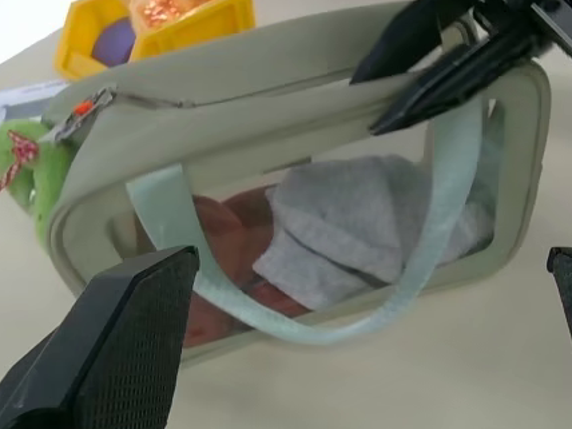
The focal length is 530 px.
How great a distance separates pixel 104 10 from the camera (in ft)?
1.751

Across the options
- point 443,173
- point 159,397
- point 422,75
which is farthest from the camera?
point 443,173

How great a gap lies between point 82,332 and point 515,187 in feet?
0.888

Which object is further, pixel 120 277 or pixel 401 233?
pixel 401 233

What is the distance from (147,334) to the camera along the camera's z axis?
0.079 metres

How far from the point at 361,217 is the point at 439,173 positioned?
0.181 feet

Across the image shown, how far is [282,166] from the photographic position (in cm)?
24.5

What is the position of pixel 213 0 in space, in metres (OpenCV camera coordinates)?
(-0.066, -0.196, 0.494)

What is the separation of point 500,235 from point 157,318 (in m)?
0.270

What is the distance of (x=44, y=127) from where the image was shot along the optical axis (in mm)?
268

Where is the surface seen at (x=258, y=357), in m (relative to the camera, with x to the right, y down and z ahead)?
(-0.016, 0.085, 0.313)

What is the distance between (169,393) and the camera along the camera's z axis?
8.5cm

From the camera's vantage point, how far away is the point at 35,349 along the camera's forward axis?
0.223 ft

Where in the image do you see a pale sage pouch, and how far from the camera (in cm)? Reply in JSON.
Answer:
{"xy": [300, 78], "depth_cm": 26.7}

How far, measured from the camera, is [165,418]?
84mm

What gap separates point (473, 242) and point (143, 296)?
0.271 metres

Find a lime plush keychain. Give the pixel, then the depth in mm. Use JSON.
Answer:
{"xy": [27, 166], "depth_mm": 257}

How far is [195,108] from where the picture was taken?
0.826 ft

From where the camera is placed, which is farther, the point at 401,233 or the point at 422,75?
the point at 401,233
